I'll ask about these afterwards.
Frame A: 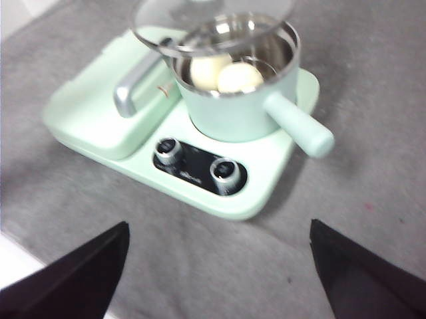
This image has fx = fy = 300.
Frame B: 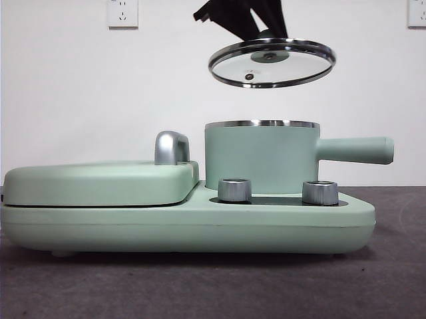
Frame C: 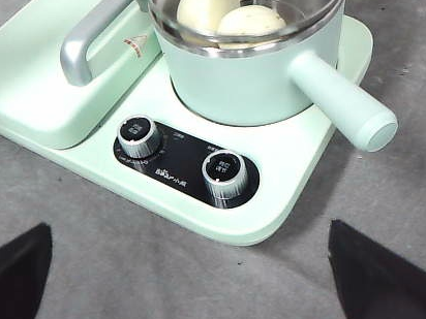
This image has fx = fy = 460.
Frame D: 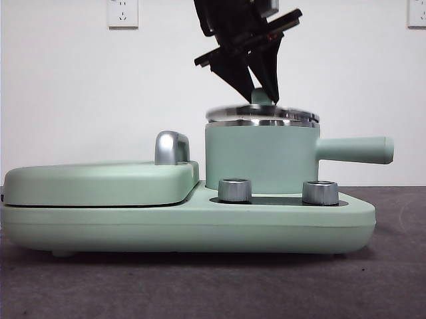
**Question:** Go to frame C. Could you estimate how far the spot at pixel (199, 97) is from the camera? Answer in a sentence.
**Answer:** It's 38.5 cm away.

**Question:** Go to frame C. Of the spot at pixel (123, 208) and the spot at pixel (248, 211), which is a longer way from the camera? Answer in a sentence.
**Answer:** The spot at pixel (123, 208) is more distant.

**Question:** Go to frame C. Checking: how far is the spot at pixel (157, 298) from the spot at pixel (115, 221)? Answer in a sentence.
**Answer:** My estimate is 8.4 cm.

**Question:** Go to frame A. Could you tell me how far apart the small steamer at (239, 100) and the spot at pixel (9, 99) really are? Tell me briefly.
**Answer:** About 55.5 cm, straight-line.

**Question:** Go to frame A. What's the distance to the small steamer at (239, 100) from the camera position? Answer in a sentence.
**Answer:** It's about 33.1 cm away.

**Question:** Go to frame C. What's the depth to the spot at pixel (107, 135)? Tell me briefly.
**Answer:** Around 40.9 cm.

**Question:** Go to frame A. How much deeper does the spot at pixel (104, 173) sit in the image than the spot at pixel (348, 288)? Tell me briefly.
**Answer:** Close to 37.7 cm.

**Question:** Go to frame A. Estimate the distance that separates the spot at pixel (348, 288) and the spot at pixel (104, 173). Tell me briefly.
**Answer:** Looks like 43.6 cm.

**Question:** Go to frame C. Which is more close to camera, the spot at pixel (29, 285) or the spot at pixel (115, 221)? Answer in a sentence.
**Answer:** I'd say the spot at pixel (29, 285).

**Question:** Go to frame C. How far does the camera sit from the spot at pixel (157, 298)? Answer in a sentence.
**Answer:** The camera is 37.8 cm from the spot at pixel (157, 298).

